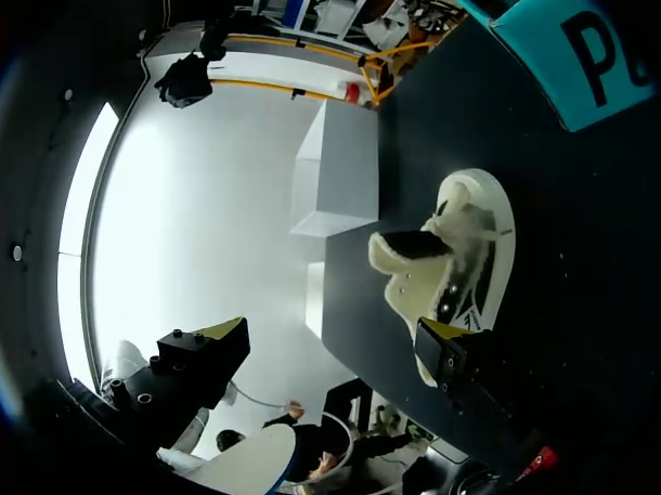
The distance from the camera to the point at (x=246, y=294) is 1.5 metres.
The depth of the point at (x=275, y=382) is 1.5 metres.
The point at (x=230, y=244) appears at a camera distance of 1.5 metres.
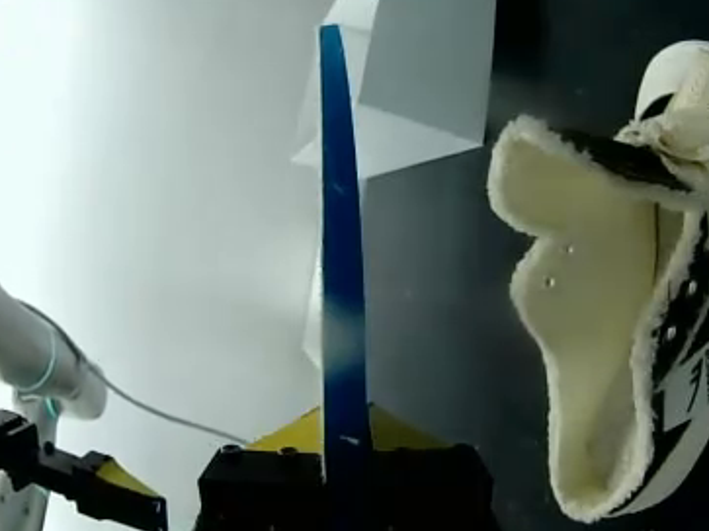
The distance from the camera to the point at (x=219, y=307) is 1.5 metres.
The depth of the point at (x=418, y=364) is 0.5 metres.
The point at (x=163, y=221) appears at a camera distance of 1.4 metres.
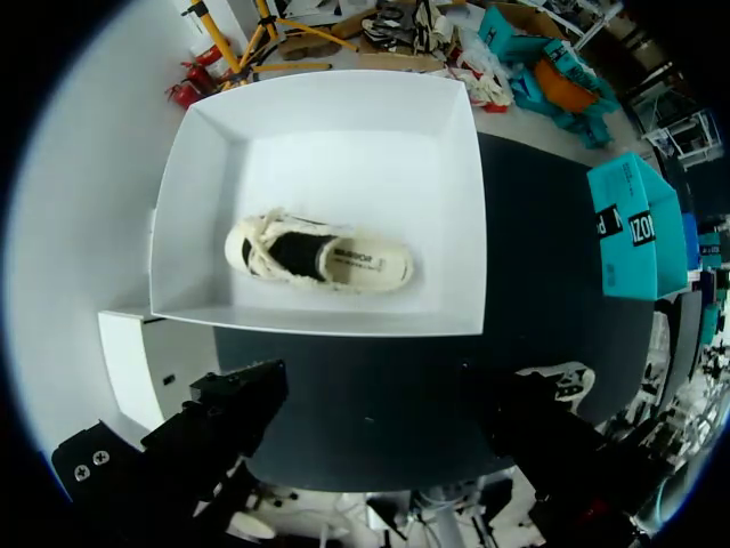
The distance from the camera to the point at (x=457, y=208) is 0.3 metres.
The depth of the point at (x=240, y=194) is 0.3 metres.
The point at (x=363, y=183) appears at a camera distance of 0.3 metres.
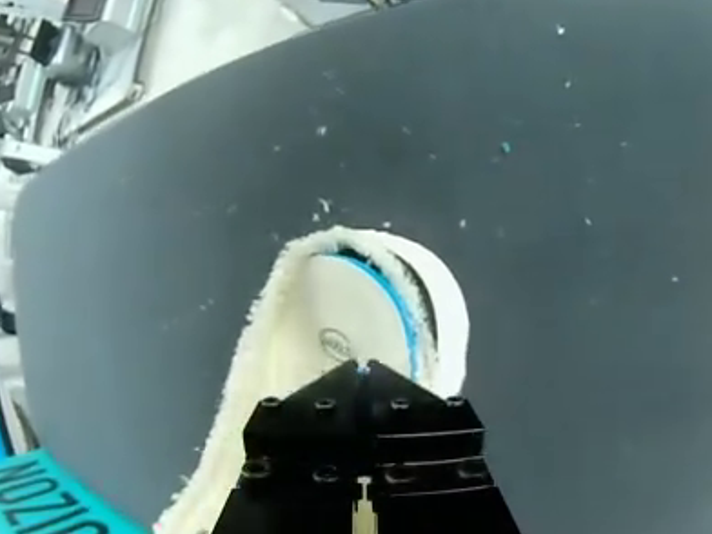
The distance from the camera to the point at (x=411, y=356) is 0.1 metres.
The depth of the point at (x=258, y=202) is 0.2 metres.
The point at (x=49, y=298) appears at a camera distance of 0.3 metres.
